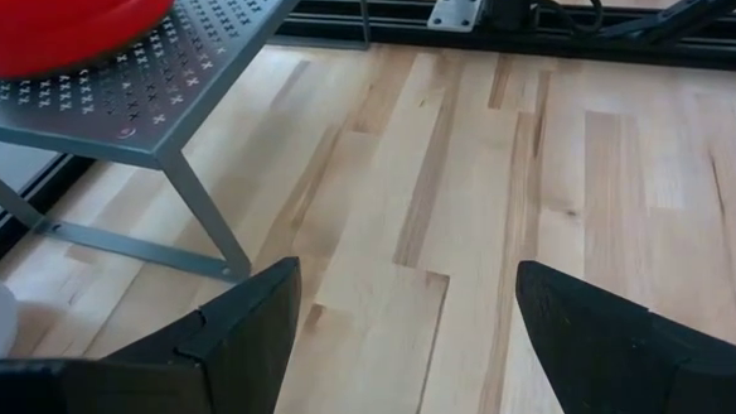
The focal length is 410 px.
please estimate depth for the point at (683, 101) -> 14.3 inches
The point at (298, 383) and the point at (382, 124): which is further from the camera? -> the point at (382, 124)
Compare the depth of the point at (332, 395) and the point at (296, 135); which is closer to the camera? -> the point at (332, 395)
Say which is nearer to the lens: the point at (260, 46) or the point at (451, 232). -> the point at (260, 46)
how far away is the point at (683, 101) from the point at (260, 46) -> 14.6 inches
